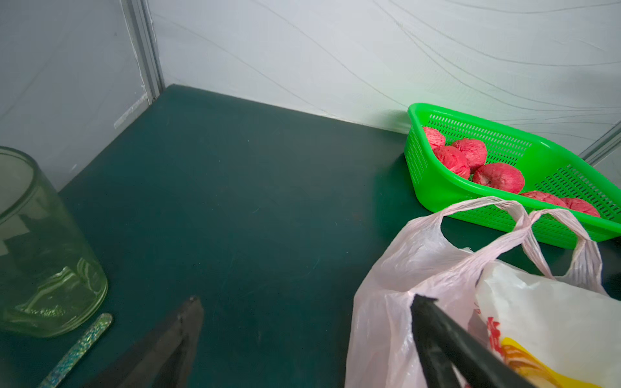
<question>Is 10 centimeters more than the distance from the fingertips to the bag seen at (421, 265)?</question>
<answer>no</answer>
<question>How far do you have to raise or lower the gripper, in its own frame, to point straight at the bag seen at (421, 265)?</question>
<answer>down 9.1 centimeters</answer>
